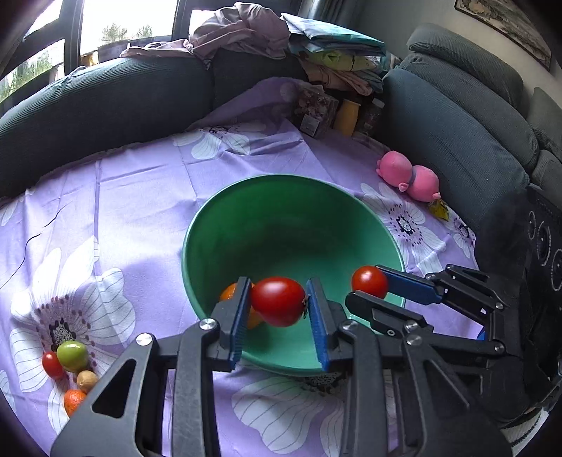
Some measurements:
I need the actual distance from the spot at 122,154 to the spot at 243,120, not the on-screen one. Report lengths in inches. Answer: 11.7 in
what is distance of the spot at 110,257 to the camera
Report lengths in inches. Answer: 7.1 in
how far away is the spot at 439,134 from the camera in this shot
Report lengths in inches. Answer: 18.9 in
